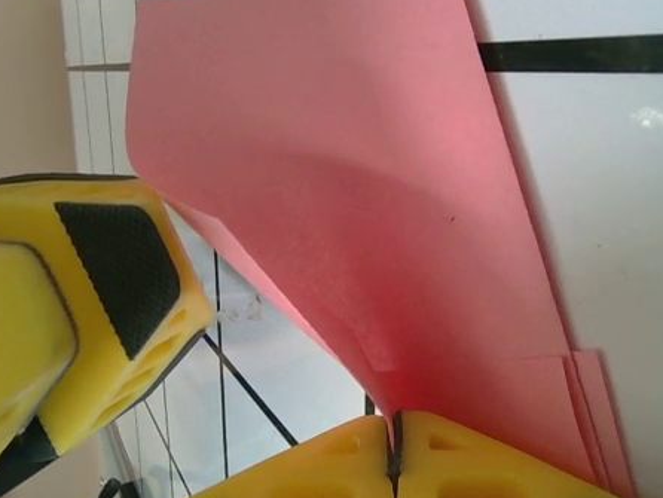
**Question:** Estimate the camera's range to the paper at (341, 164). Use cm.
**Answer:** 10.6cm.

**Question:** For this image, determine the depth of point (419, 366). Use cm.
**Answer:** 9.6cm.

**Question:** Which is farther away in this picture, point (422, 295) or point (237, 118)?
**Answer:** Point (237, 118).

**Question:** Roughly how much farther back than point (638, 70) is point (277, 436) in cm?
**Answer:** 11.5cm.

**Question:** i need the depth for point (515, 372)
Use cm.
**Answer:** 8.1cm.

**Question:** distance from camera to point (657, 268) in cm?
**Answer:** 6.1cm.

